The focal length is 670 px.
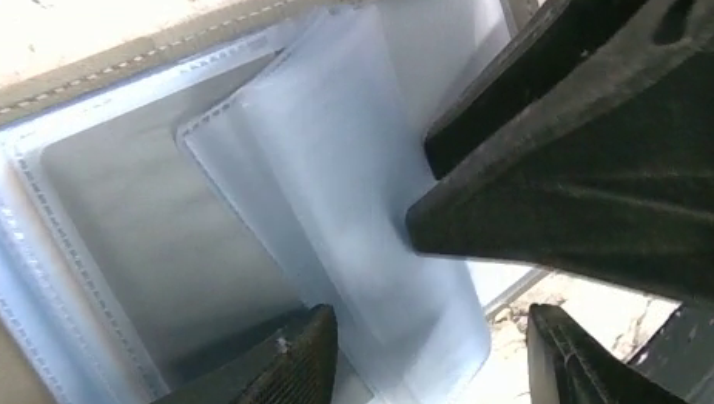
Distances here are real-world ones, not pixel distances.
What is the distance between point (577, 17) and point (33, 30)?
0.343 feet

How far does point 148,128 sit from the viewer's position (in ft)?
0.465

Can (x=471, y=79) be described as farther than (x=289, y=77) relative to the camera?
Yes

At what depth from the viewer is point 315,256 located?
0.152 m

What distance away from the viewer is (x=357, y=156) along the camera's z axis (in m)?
0.154

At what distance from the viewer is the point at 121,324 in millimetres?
145

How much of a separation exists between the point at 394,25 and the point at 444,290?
0.223 feet

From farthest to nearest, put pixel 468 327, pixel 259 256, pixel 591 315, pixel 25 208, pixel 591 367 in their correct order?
1. pixel 591 315
2. pixel 468 327
3. pixel 259 256
4. pixel 25 208
5. pixel 591 367

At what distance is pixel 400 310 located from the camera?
0.530 ft

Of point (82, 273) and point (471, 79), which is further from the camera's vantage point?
point (471, 79)

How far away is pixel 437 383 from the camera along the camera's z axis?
172 mm

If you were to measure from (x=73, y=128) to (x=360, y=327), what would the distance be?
0.072m

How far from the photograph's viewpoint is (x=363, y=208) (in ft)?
0.504

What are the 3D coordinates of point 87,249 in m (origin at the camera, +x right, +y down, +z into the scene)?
(-0.052, 0.009, 0.140)

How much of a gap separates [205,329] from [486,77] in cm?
8.5

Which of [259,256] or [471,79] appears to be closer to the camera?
[259,256]

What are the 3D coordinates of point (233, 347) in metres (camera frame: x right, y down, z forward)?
(-0.027, 0.033, 0.156)

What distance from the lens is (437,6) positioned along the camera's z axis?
0.574 feet

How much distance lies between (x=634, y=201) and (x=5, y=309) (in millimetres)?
120

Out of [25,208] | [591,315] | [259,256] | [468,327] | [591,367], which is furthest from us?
[591,315]

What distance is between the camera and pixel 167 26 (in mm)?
144

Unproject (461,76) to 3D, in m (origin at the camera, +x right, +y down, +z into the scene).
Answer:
(0.029, -0.034, 0.182)

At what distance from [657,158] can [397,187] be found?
6.4 cm
